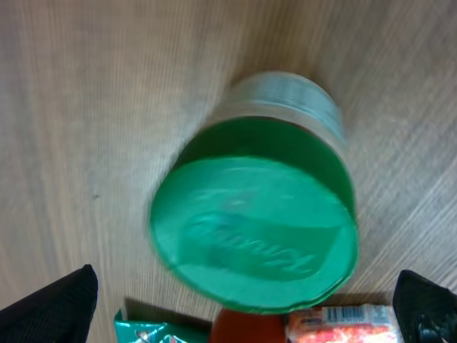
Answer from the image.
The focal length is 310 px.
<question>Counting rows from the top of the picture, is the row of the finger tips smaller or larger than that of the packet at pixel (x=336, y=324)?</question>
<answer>The row number is smaller for the finger tips.</answer>
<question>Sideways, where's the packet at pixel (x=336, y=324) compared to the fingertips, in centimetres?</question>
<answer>With respect to the gripper tips, the lateral displacement of the packet at pixel (x=336, y=324) is 6.3 centimetres right.</answer>
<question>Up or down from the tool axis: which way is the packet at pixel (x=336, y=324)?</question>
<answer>For pointing at the packet at pixel (x=336, y=324), the required vertical shift in the gripper's frame is down.</answer>
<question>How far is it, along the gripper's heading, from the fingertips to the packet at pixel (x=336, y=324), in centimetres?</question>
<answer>Projected onto the approach axis, the distance from the fingertips to the packet at pixel (x=336, y=324) comes to 7.8 centimetres.</answer>
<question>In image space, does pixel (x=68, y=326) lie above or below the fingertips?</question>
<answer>In the image, pixel (x=68, y=326) is below the fingertips.</answer>
